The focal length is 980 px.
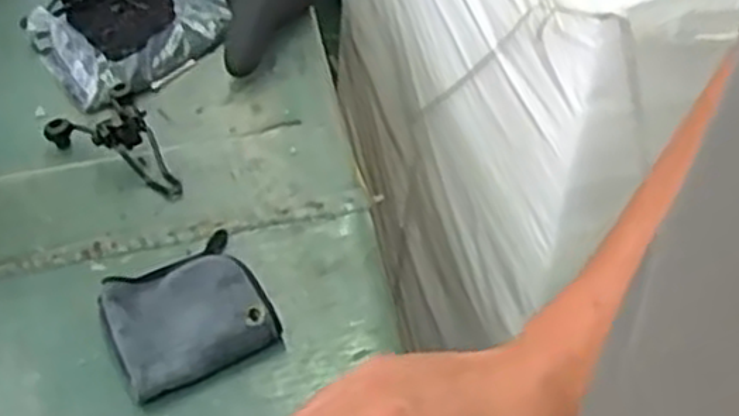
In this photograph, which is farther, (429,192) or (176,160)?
(429,192)

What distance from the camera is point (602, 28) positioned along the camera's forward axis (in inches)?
33.73

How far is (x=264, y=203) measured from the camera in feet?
3.54

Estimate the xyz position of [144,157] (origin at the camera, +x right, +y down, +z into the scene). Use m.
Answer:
(-0.267, -0.060, 1.139)

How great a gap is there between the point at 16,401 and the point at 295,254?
12.42 inches

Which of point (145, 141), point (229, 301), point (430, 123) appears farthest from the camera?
point (430, 123)

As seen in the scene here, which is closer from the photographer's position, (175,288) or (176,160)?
(175,288)

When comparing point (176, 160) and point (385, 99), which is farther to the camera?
point (385, 99)

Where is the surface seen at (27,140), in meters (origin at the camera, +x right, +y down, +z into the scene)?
(-0.431, -0.085, 1.200)

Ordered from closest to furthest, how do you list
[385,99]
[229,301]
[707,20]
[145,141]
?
[707,20], [229,301], [145,141], [385,99]

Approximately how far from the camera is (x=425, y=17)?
1.33m

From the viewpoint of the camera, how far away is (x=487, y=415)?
435 millimetres

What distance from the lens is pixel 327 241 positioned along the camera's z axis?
3.398 ft

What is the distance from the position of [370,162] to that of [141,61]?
1.303 feet

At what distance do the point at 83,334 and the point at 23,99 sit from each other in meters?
0.42

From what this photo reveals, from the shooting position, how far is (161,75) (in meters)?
1.24

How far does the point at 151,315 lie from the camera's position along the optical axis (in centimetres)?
94.9

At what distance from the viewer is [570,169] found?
3.170 feet

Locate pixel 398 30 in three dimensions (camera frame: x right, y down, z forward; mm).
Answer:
(39, -248, 1361)

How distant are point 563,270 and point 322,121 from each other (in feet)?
1.09

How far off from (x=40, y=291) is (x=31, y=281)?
2.0 cm

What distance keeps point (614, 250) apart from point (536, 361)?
72mm

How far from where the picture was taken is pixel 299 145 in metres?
1.14
